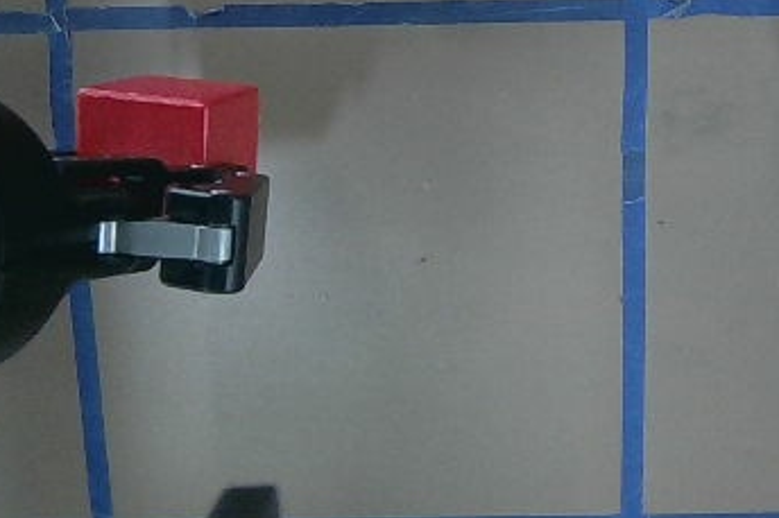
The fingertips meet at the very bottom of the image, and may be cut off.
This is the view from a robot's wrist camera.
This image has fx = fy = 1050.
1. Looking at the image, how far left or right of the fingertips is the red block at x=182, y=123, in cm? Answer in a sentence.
Compared with the fingertips, the red block at x=182, y=123 sits off to the side by 12.3 centimetres left.
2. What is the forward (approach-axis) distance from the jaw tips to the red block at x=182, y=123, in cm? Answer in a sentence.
The fingertips would draw level with the red block at x=182, y=123 after a forward move of 19.0 centimetres.
